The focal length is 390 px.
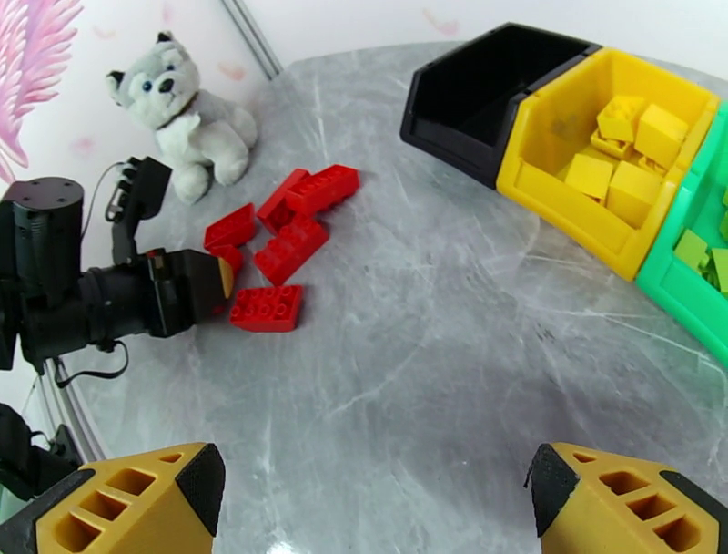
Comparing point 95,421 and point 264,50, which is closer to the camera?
point 95,421

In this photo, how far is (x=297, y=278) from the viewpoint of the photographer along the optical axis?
0.325 metres

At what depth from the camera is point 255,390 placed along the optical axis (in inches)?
10.86

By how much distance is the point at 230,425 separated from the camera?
0.267 m

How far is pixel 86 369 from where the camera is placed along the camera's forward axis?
391mm

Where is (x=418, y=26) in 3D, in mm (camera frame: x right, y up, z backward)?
(71, 398, -504)

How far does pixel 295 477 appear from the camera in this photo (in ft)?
0.739

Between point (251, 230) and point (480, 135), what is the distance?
0.243 metres

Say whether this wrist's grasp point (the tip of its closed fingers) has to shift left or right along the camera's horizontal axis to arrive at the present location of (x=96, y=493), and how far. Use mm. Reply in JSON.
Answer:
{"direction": "left", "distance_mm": 62}

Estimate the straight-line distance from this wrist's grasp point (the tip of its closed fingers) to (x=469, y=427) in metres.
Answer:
0.134

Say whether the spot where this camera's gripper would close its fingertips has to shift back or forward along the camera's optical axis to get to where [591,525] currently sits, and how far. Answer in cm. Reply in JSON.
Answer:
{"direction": "back", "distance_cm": 3.1}

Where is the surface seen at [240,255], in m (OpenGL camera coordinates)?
(-0.132, 0.024, -0.366)

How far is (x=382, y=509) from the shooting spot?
19.6 cm

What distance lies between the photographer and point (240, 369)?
0.961ft

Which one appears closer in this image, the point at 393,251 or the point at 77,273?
the point at 77,273

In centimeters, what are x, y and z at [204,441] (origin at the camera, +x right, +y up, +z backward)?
(-13.6, -13.0, -26.6)

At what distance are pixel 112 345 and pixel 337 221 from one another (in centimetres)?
22.6

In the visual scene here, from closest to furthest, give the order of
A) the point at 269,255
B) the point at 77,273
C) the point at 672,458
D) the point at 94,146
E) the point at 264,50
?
1. the point at 672,458
2. the point at 77,273
3. the point at 269,255
4. the point at 94,146
5. the point at 264,50

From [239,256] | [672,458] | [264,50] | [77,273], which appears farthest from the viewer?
[264,50]

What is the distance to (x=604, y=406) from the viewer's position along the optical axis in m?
0.181

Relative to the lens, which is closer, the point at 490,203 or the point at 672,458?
the point at 672,458

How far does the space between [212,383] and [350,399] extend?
0.432 ft

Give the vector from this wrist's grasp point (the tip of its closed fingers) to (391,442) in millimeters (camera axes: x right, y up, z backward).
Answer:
(9, -50, -129)

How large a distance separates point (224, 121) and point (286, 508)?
0.446 metres

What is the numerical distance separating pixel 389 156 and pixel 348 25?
1.221ft

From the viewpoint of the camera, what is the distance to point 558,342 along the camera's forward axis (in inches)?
8.42

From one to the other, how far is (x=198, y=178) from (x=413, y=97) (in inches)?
12.46
